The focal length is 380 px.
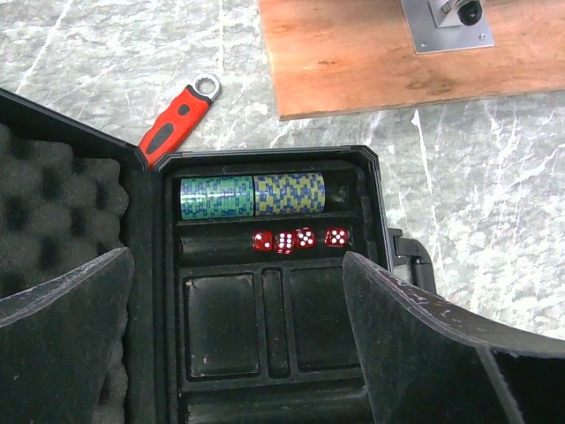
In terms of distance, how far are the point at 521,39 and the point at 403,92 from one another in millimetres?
172

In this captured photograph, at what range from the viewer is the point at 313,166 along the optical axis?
1.248 feet

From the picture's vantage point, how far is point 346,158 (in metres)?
0.384

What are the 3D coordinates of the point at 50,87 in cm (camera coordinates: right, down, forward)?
(-25.7, -13.9, 40.0)

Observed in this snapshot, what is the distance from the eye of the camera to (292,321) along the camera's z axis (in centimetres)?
36.7

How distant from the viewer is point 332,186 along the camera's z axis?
0.392 m

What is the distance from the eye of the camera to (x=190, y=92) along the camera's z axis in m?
0.407

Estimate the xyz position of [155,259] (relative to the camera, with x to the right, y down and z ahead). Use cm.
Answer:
(-10.9, 4.1, 32.0)

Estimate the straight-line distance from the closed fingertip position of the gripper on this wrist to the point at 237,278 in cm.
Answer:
23.1

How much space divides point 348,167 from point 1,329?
1.135 ft

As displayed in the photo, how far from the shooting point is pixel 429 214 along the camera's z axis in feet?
1.406

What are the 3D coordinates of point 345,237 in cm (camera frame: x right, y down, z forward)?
(6.2, 2.5, 38.5)

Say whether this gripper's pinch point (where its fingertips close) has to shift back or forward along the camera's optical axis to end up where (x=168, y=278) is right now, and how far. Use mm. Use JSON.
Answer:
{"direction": "forward", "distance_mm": 184}

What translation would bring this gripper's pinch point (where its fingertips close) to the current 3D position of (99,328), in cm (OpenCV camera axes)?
(-3.9, 1.8, -3.4)

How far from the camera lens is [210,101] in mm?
411

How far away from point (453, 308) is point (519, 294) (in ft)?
1.295

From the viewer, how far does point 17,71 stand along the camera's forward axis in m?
0.399

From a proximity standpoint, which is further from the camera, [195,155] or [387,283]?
[195,155]

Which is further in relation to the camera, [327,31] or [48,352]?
[327,31]

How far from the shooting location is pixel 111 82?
1.350ft

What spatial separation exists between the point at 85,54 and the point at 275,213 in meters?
0.287

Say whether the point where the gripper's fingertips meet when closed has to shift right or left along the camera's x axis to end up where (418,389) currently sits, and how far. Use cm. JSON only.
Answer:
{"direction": "right", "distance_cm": 4.8}

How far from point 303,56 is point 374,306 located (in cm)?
38.5

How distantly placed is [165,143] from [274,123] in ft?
0.402

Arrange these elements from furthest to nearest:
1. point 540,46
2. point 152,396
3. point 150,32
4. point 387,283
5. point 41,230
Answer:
point 540,46 → point 150,32 → point 152,396 → point 41,230 → point 387,283

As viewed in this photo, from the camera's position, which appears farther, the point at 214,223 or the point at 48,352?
the point at 214,223

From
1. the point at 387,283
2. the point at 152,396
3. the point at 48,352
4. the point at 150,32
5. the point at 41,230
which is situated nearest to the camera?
the point at 48,352
